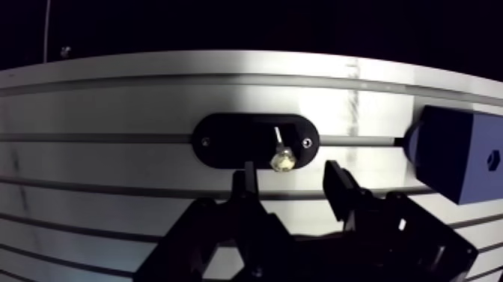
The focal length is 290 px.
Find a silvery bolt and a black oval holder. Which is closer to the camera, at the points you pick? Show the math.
Silvery bolt: at (282, 155), depth ≈ 18.8 cm
Black oval holder: at (254, 139), depth ≈ 22.4 cm
Compare the depths: 18.8 < 22.4
Closer: silvery bolt
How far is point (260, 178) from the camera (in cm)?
24.6
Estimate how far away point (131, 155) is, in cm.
24.2
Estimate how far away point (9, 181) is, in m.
0.253
